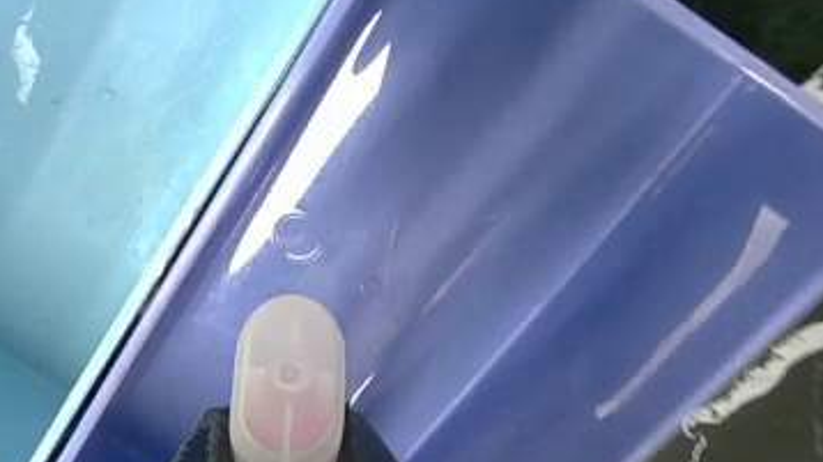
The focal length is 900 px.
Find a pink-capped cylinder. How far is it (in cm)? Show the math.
Pixel: (286, 412)
Endpoints: (233, 450), (336, 450)
Span in pixels = 336 - 233 = 103 px
Physical span ~ 1.4 cm
Distance = focal length * physical span / span in pixels = 900 * 1.4 / 103 = 12.2 cm
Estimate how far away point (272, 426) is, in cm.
12.6
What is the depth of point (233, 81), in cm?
19.0
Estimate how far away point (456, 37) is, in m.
0.175
